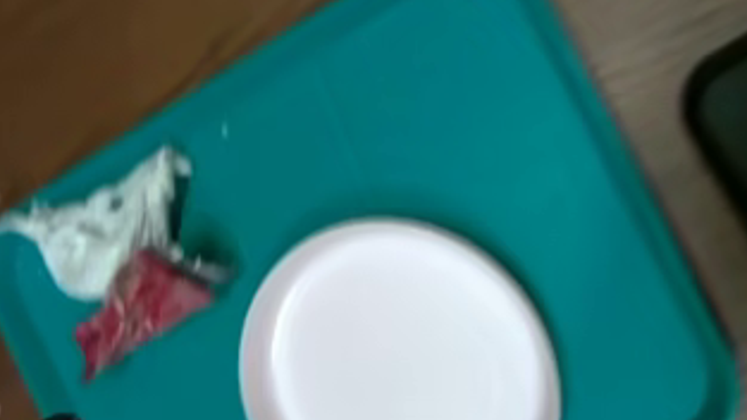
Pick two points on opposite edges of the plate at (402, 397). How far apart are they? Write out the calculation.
Actual size ≈ 18.9 cm
Edges: (242, 384), (557, 384)
Size in pixels = 557 - 242 = 315 px
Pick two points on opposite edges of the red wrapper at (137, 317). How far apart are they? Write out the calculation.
Actual size ≈ 4.0 cm
Edges: (115, 282), (150, 337)
Size in pixels = √((150 - 115)² + (337 - 282)²) = 65 px
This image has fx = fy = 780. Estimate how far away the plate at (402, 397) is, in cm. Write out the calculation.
Depth = focal length · actual size / size in pixels = 780 · 18.9 / 315 = 46.8 cm
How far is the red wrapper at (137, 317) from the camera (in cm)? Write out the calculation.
Depth = focal length · actual size / size in pixels = 780 · 4.0 / 65 = 48.0 cm
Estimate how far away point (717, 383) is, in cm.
39.7
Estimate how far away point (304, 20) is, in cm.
43.3
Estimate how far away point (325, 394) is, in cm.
46.1
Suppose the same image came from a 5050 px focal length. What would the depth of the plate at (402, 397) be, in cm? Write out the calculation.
Depth = focal length · actual size / size in pixels = 5050 · 18.9 / 315 = 303.0 cm
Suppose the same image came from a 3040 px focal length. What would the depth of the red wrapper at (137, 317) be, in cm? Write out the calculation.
Depth = focal length · actual size / size in pixels = 3040 · 4.0 / 65 = 187.1 cm
